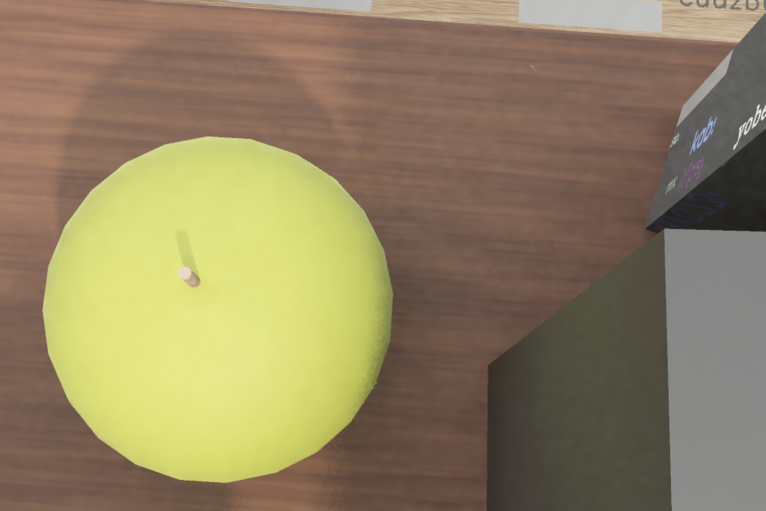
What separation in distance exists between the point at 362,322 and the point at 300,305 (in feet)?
0.056

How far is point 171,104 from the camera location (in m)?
0.285

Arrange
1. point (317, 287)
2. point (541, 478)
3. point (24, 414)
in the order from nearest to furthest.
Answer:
point (541, 478) < point (317, 287) < point (24, 414)

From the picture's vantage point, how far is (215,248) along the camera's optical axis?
0.200 metres

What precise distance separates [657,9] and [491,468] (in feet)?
2.730

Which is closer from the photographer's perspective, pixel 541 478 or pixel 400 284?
pixel 541 478

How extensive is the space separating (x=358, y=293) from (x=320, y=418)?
28 millimetres

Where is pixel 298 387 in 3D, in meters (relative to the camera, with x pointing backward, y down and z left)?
(-0.204, 0.028, 0.018)

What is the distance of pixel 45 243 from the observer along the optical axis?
0.276 m

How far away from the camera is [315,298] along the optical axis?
0.204 m

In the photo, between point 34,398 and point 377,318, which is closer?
point 377,318

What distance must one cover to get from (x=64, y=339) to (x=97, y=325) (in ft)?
0.038

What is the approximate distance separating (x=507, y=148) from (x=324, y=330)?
0.102 meters

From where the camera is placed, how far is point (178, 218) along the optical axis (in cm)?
20.3

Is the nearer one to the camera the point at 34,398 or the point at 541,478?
the point at 541,478

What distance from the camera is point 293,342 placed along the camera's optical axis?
0.201m

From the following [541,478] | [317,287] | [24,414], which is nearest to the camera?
[541,478]

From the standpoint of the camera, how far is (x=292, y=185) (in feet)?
0.699

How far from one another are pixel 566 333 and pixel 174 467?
9.9 cm

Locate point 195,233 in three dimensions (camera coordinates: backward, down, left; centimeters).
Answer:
(-20.1, -0.5, 3.8)

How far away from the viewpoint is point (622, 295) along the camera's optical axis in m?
0.121

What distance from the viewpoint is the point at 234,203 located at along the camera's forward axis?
0.205 meters

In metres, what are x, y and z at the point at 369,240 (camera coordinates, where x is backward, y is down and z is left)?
(-0.223, -0.003, 0.003)
